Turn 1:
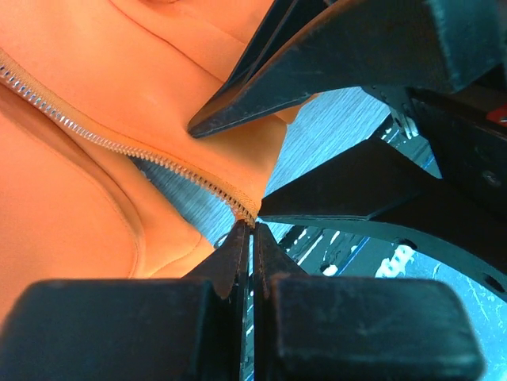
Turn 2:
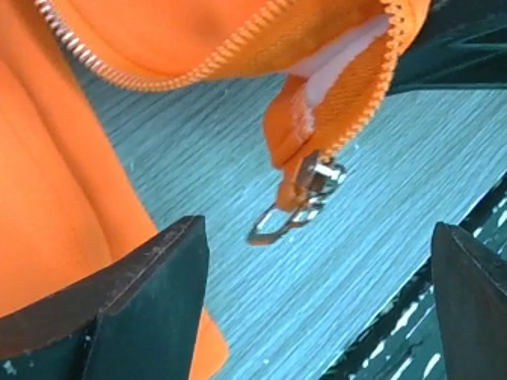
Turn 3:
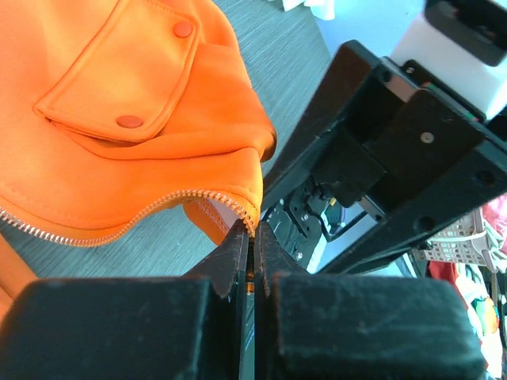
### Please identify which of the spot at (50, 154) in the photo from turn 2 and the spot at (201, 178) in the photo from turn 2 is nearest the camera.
the spot at (50, 154) in the photo from turn 2

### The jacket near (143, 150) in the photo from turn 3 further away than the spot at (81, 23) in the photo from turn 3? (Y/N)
N

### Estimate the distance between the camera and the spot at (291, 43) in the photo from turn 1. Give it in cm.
about 8.4 centimeters

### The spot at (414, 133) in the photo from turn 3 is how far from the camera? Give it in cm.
about 16.1 centimeters

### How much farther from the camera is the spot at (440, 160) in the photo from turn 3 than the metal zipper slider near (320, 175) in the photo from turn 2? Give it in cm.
2.2 centimeters

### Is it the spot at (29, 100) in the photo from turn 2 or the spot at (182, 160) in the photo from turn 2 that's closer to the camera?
the spot at (29, 100) in the photo from turn 2

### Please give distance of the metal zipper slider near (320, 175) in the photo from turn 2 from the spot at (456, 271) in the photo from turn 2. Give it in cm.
about 3.7 centimeters

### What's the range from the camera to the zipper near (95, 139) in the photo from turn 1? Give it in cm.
about 14.2 centimeters

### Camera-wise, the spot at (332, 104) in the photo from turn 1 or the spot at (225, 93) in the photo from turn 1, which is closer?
the spot at (225, 93) in the photo from turn 1

